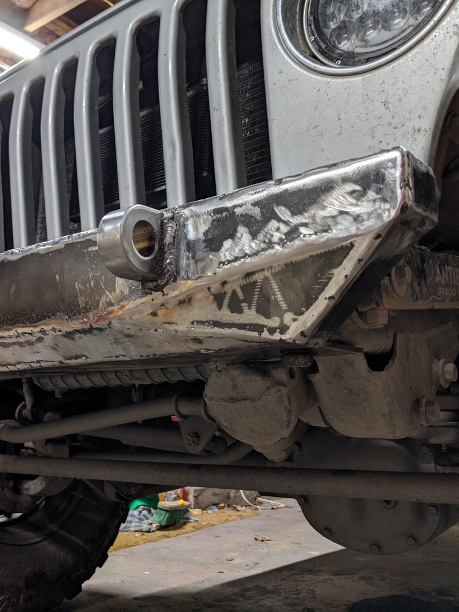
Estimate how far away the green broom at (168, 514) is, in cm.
414.1
